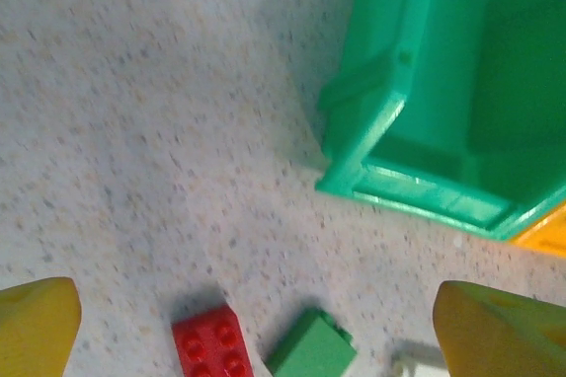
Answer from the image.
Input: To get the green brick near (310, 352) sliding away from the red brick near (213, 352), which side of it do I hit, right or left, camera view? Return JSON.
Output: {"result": "left"}
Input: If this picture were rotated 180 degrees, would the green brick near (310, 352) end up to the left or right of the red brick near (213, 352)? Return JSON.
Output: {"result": "left"}
